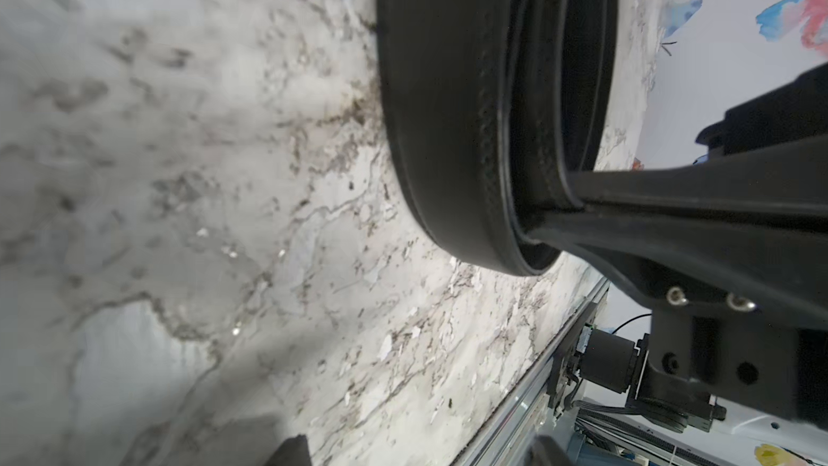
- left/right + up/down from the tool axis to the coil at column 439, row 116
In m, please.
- 0.007 m right and 0.075 m up, then it's aligned.
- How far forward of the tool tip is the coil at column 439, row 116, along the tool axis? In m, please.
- 0.033 m.
